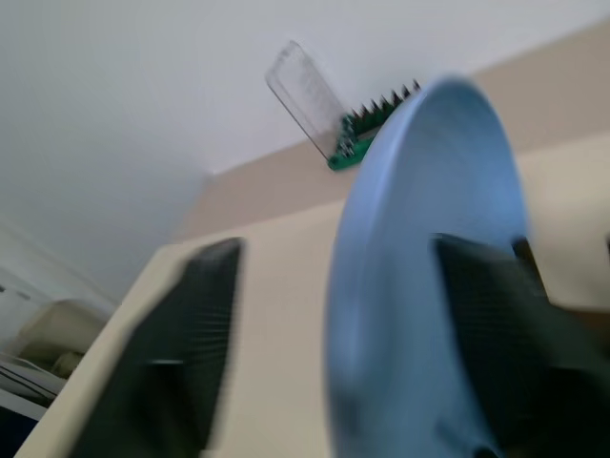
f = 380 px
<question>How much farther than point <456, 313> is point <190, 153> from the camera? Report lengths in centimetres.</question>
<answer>69.4</answer>
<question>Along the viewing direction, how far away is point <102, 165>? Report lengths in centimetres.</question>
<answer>87.5</answer>
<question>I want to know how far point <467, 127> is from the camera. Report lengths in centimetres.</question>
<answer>16.9</answer>
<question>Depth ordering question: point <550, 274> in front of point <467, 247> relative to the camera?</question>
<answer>no</answer>
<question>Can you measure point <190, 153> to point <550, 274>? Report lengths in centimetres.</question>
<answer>68.9</answer>
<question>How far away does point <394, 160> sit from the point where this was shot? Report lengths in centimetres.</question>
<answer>10.5</answer>
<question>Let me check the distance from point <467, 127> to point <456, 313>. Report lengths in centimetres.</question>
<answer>11.1</answer>
